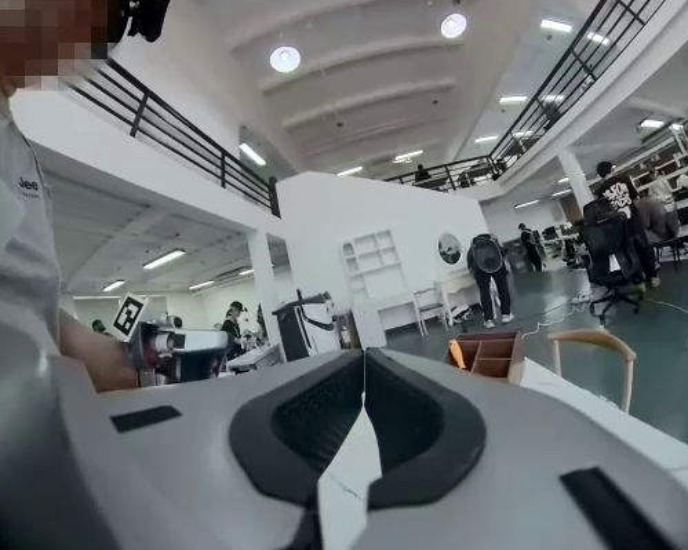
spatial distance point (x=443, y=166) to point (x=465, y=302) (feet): 12.8
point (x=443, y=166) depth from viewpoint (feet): 15.9
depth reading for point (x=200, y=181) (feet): 6.9
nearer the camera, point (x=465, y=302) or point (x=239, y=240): point (x=465, y=302)
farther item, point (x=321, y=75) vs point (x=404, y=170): point (x=404, y=170)
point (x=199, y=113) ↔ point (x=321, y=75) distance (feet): 10.9
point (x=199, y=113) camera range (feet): 7.7
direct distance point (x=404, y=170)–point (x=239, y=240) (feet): 23.8
